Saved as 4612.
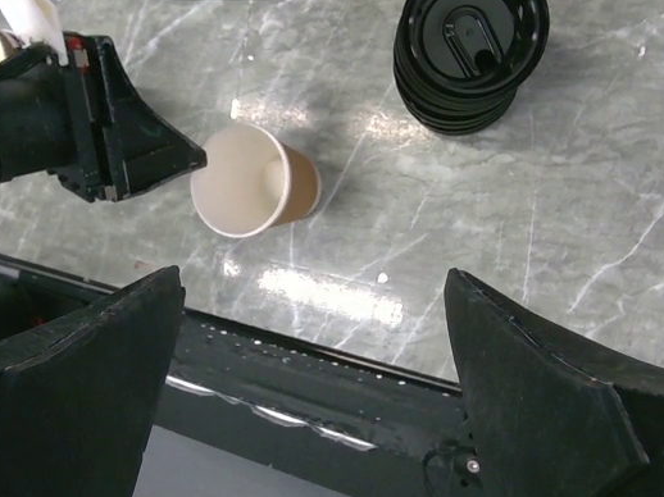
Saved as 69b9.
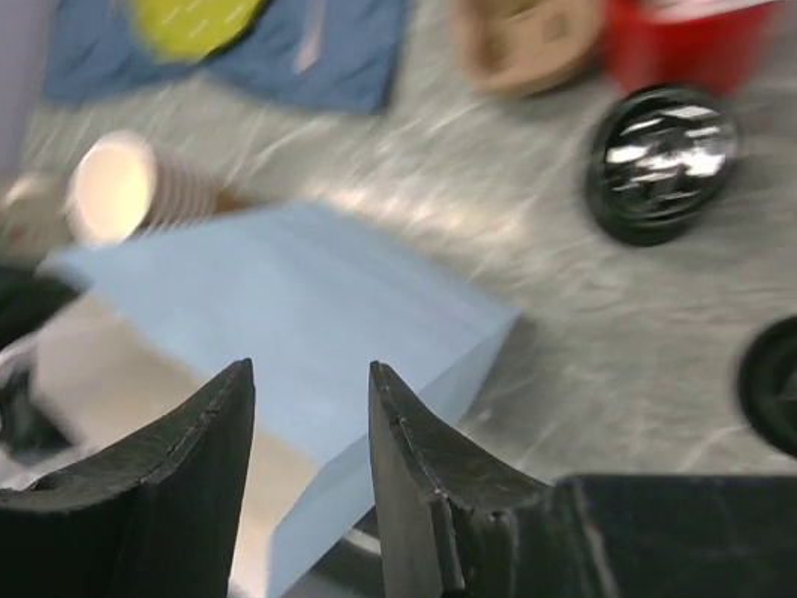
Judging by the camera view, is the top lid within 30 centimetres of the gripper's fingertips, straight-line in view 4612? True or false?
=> true
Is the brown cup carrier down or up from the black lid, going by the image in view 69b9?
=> up
